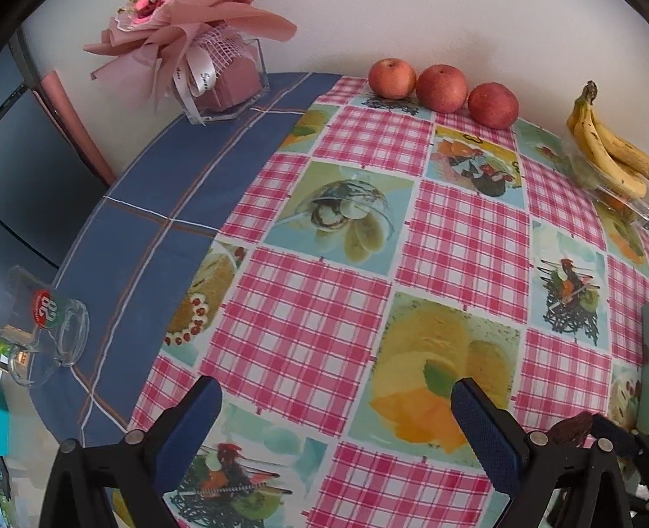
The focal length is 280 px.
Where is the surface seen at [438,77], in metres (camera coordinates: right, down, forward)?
(0.154, -0.266, 0.299)

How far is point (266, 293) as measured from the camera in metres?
0.224

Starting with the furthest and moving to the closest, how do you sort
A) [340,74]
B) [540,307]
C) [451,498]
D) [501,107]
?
[340,74] > [501,107] > [540,307] > [451,498]

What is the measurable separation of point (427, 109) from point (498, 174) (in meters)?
0.157

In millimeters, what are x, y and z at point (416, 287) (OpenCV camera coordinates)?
(73, 18, 212)

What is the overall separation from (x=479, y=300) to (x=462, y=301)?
16 millimetres

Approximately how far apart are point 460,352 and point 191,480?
0.235 meters

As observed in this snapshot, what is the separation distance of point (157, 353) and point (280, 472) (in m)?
0.148

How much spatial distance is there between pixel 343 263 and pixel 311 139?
181 mm

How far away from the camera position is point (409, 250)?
0.230 meters

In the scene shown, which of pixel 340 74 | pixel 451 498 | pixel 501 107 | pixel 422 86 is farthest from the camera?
pixel 340 74

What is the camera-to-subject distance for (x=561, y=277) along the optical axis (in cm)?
19.9

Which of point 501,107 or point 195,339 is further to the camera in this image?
point 501,107

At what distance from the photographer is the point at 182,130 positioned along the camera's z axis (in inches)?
15.66

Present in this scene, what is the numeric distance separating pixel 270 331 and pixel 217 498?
0.144 m

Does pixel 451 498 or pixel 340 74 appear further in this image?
pixel 340 74

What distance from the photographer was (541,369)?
0.537 feet

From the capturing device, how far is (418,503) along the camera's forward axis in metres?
0.130

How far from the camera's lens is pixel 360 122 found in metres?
0.325

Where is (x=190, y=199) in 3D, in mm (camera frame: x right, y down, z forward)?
(-158, -80, 297)

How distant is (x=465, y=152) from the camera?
28.5 centimetres

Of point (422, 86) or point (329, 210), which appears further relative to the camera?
point (422, 86)

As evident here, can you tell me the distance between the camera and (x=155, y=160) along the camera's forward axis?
36.4 cm
